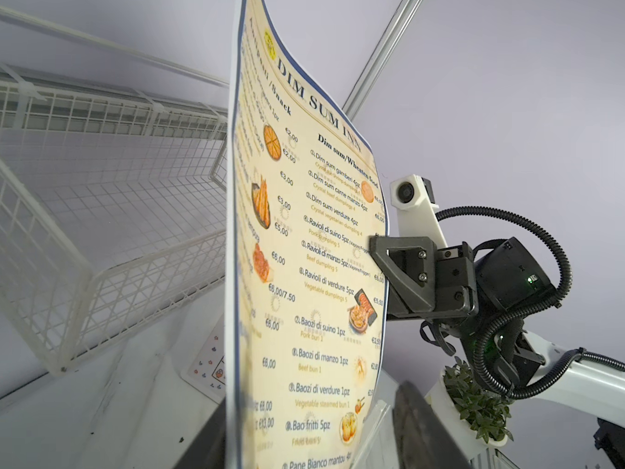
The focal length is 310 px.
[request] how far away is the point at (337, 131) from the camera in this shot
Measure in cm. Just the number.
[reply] 24
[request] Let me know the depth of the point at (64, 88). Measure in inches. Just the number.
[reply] 9
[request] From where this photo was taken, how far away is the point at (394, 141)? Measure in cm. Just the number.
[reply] 76
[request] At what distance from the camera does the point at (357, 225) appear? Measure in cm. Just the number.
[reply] 25
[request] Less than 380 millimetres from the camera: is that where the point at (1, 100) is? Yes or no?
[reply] Yes
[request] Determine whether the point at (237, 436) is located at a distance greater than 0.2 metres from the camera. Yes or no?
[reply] No
